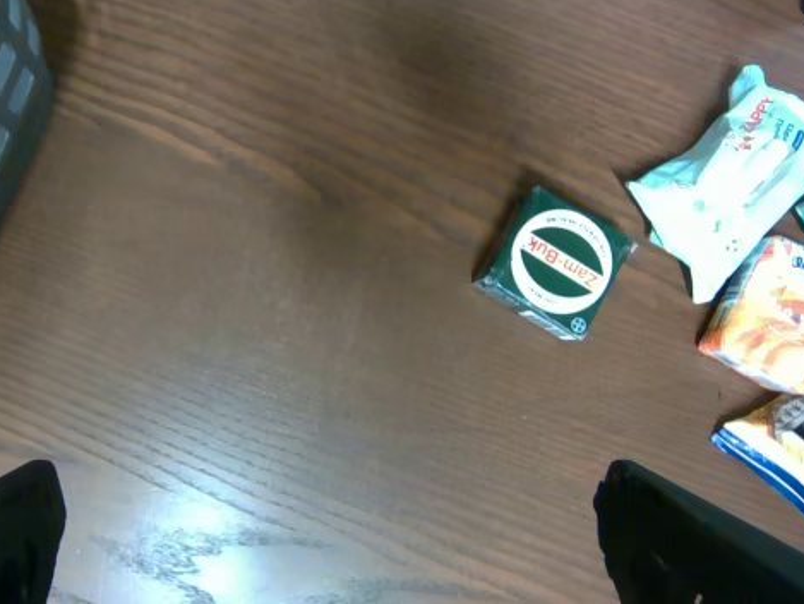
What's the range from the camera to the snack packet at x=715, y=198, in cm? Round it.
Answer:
30
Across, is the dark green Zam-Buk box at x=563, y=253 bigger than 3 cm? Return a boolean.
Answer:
true
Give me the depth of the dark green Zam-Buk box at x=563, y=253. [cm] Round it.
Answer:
30
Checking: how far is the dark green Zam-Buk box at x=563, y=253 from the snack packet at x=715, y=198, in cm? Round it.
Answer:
9
